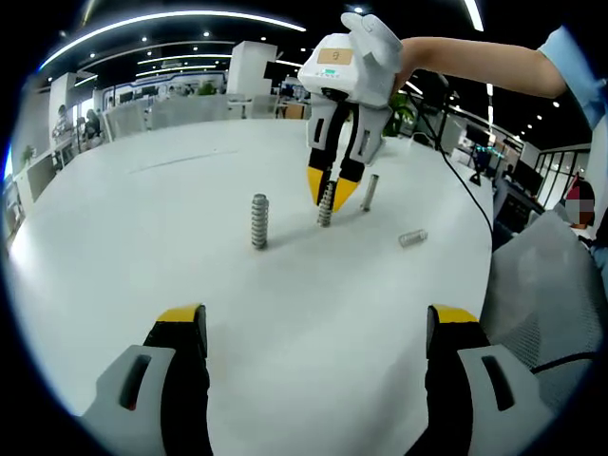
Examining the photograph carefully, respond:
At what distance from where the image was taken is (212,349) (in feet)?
0.360

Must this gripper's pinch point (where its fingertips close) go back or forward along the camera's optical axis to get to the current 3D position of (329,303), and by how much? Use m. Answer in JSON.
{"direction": "forward", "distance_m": 0.047}

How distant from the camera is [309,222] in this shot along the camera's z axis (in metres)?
0.256

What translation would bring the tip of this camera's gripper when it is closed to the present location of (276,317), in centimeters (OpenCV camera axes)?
(-3.1, 1.6, 2.8)

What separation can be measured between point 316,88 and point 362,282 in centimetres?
18.1

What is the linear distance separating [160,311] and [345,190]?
0.709 ft

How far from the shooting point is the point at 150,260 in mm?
156

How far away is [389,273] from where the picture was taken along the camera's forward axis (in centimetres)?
20.2

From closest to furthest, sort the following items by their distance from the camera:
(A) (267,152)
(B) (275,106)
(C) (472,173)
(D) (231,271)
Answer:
(D) (231,271)
(A) (267,152)
(C) (472,173)
(B) (275,106)

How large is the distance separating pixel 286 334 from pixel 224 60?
21.581 ft

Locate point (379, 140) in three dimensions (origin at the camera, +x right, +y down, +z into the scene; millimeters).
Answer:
(66, -80, 177)

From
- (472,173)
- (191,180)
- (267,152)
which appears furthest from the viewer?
(472,173)

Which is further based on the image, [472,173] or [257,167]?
[472,173]

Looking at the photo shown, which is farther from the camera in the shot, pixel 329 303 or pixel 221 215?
pixel 221 215

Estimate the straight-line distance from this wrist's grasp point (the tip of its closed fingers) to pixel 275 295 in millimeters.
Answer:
57

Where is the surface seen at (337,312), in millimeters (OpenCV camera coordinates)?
(22, 75, 157)

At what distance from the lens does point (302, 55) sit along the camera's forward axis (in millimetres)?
4338

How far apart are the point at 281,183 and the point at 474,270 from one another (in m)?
0.347

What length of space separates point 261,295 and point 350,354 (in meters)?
0.087

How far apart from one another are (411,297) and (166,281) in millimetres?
239

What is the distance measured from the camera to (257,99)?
264.5 cm

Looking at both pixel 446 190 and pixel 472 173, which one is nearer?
pixel 446 190

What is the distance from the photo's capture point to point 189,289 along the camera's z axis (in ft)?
0.477

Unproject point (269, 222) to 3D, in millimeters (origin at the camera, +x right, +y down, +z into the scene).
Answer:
(-52, 0, 243)

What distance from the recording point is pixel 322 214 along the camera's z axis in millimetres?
246

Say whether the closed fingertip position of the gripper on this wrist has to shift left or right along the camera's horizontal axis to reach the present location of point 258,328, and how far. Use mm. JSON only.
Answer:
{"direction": "left", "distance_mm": 44}

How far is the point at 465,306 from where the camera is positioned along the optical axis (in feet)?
0.550
